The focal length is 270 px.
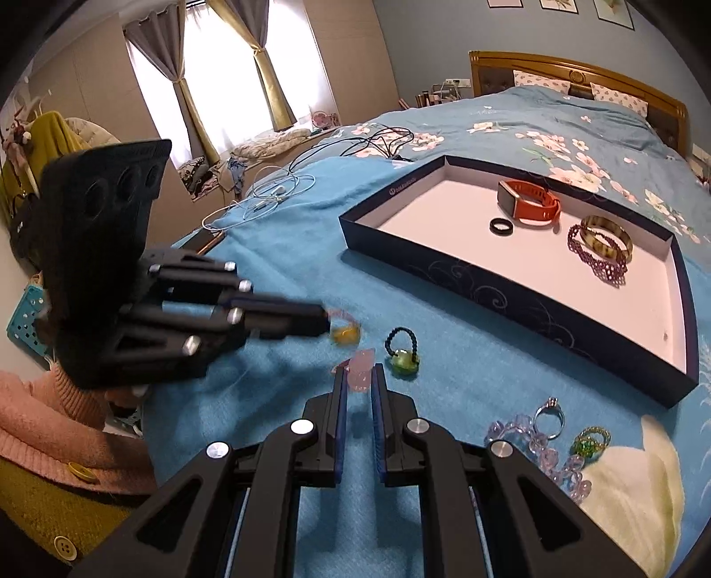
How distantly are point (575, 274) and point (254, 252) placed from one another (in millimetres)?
308

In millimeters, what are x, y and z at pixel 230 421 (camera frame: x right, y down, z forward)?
(-81, 72, 151)

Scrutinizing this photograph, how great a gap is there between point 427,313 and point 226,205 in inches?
81.79

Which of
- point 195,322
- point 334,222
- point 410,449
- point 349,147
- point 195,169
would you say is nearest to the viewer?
point 410,449

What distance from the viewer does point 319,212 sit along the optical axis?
0.305m

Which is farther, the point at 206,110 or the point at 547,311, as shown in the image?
the point at 206,110

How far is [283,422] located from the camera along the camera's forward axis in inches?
5.69

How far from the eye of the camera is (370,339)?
171 mm

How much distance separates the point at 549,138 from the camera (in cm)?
48.3

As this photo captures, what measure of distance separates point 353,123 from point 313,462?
8.928ft

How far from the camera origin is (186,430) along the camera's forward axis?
15.1 centimetres

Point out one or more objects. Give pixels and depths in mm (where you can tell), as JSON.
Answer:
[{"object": "clear bead bracelet", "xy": [548, 459]}, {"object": "purple bracelet", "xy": [598, 258]}, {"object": "pink pendant", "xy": [360, 367], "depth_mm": 131}]

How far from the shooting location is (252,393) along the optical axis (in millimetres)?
162

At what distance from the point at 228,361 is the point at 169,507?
0.152 meters

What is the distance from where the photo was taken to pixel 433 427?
0.076 metres

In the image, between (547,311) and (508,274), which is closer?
(547,311)

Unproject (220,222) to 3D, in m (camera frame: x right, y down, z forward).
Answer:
(-0.211, -0.131, 0.370)

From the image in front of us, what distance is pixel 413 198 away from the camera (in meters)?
0.280
